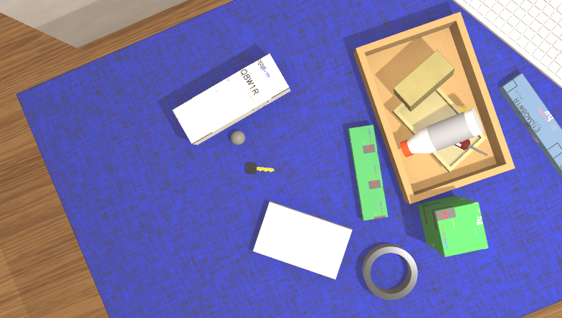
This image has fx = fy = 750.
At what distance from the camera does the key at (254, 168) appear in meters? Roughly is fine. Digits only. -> 1.4
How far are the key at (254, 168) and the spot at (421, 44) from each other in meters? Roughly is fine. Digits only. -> 0.4
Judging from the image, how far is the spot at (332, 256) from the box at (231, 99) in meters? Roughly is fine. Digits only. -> 0.3
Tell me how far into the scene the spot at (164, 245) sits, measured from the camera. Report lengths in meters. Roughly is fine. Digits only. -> 1.4
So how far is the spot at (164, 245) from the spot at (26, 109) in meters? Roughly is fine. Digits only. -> 0.4
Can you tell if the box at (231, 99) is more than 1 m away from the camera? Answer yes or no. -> Yes
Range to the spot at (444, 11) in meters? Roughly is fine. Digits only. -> 1.4
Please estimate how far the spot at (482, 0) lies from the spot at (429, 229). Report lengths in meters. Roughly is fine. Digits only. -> 0.4
